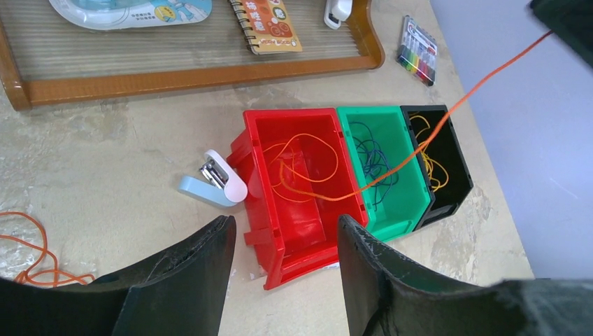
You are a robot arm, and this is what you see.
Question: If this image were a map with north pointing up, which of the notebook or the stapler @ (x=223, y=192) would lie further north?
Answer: The notebook.

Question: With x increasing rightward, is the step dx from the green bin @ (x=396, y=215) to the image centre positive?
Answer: No.

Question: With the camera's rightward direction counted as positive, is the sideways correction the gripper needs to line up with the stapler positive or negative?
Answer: Negative.

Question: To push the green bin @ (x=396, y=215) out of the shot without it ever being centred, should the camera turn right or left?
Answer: Left.

